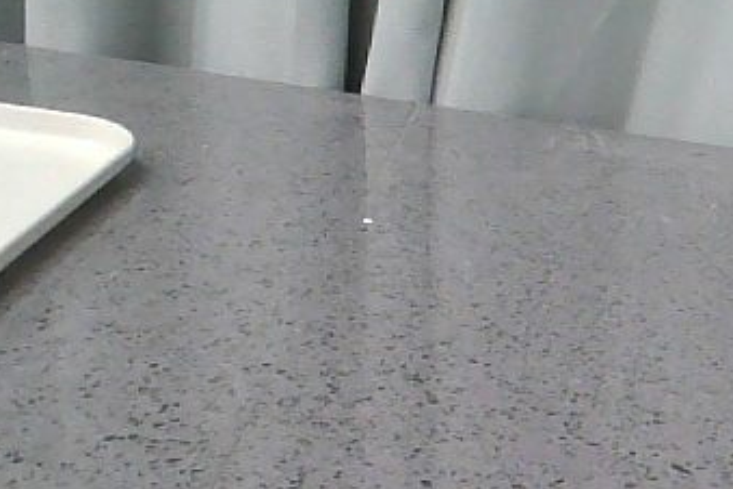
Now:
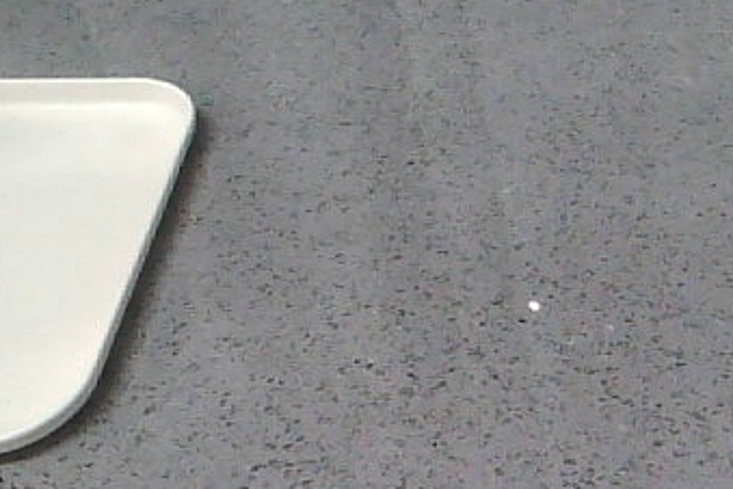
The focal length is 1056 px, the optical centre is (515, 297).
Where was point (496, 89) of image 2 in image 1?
[465, 195]
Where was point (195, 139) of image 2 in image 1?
[125, 173]
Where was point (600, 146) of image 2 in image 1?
[572, 248]
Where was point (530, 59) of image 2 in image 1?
[504, 181]
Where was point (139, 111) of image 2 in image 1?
[71, 148]
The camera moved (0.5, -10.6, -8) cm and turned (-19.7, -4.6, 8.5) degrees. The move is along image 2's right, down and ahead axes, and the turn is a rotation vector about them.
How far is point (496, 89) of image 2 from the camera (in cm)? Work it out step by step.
Same point in image 1: (465, 195)
Lens distortion: small
Corrected for the turn = (465, 195) rotated by (19.7, 4.6, -8.5) degrees = (505, -195)
Disparity in y = -195 - 89 = -284 px
Pixels from centre = -195 - 297 = -492 px
Depth = (focal length * move down - pixels from centre * move ahead) / disparity = (1056 * (-10.6) - (-492) * (-8)) / (-284) = (-11193.6 - 3936) / (-284) = -15129.6 / (-284) = 53.3 cm
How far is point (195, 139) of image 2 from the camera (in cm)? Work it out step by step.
Same point in image 1: (125, 173)
Lens distortion: small
Corrected for the turn = (125, 173) rotated by (19.7, 4.6, -8.5) degrees = (144, -156)
Disparity in y = -156 - 139 = -295 px
Pixels from centre = -156 - 297 = -453 px
Depth = (focal length * move down - pixels from centre * move ahead) / disparity = (1056 * (-10.6) - (-453) * (-8)) / (-295) = (-11193.6 - 3624) / (-295) = -14817.6 / (-295) = 50.2 cm
